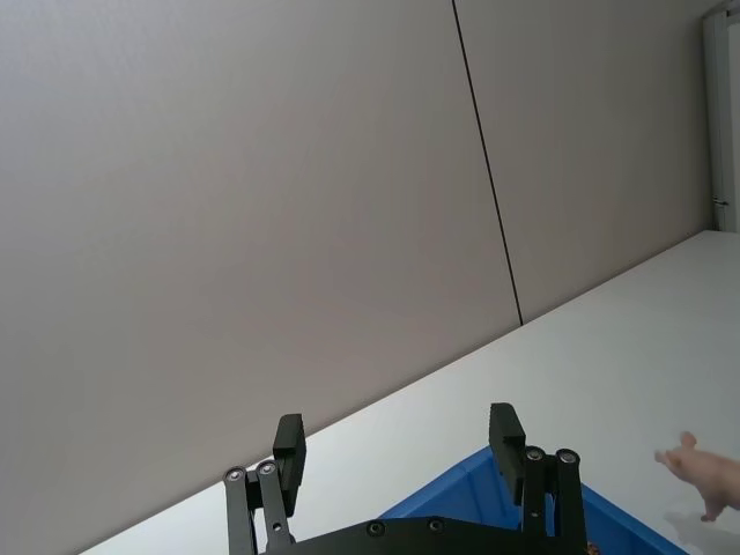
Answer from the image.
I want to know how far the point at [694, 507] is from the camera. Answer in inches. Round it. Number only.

14

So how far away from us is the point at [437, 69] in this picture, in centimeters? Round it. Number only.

56

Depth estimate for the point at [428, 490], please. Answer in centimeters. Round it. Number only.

34

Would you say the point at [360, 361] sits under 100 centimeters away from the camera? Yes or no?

yes

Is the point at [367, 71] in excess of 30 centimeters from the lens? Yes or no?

yes

